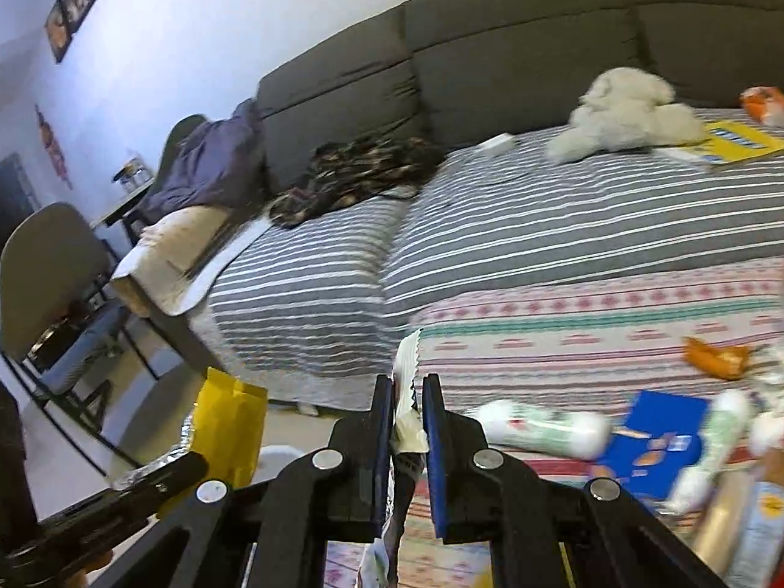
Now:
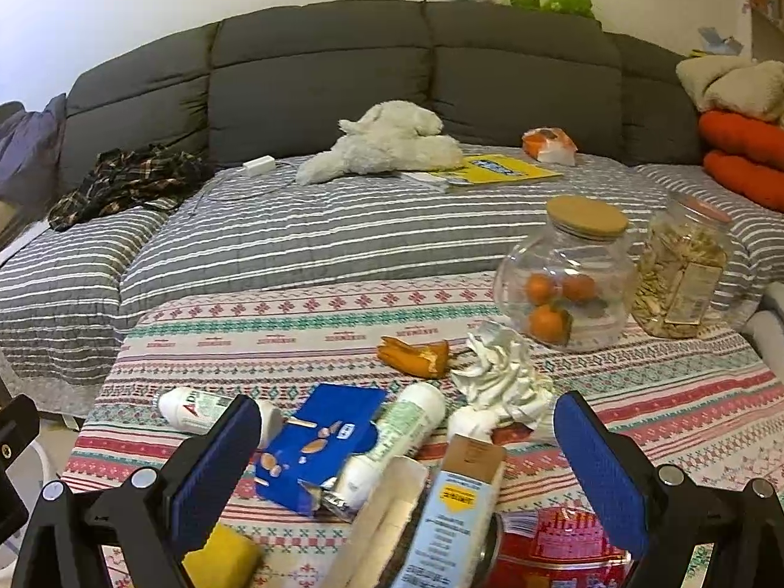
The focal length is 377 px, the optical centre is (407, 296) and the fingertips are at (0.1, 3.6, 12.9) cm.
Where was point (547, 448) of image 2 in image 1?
out of view
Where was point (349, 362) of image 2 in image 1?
[655, 363]
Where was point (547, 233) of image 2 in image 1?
out of view
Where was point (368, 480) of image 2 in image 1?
[700, 491]
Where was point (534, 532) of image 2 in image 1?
out of view
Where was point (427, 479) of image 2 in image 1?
[752, 490]
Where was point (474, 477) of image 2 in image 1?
[781, 484]
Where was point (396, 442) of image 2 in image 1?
[720, 452]
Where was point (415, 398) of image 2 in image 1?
[732, 407]
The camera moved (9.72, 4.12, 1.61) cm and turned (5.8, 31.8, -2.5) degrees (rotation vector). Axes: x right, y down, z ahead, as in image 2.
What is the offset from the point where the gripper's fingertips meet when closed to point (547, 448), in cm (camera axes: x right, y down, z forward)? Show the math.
Match in image 1: out of view, so can't triangulate
Estimated depth ≈ 25.4 cm
Right of the camera ≈ 10.6 cm
Down from the camera ≈ 11.5 cm
Offset = (right, down, depth) − fingertips = (10.6, 11.5, 25.4) − (0.1, 3.6, 12.9) = (10.5, 7.9, 12.5) cm
Between the fingers? no
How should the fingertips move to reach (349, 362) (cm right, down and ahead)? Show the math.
Match in image 1: (655, 363)
Lens distortion: too large to triangulate
Estimated depth ≈ 34.5 cm
Right of the camera ≈ -5.4 cm
Down from the camera ≈ 6.2 cm
Offset = (right, down, depth) − fingertips = (-5.4, 6.2, 34.5) − (0.1, 3.6, 12.9) = (-5.5, 2.6, 21.6) cm
Between the fingers? no
